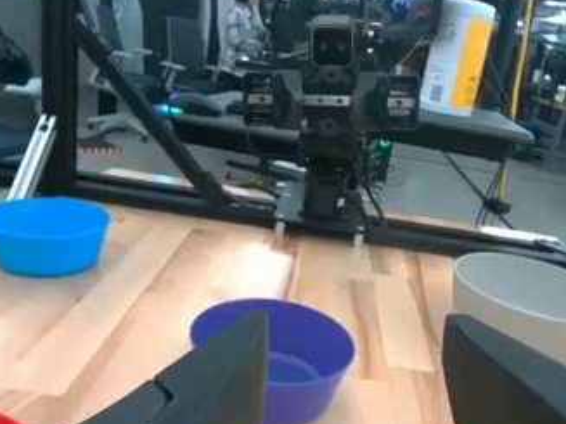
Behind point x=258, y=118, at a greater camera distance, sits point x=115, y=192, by 7in.
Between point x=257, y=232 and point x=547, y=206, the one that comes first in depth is point x=257, y=232.
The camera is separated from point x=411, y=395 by 17in.
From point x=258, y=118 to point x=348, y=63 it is 4in.
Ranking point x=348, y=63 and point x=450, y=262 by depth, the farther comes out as point x=450, y=262.
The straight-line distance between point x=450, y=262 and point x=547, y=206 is 180in.
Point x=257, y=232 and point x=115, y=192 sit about 8in from each other.
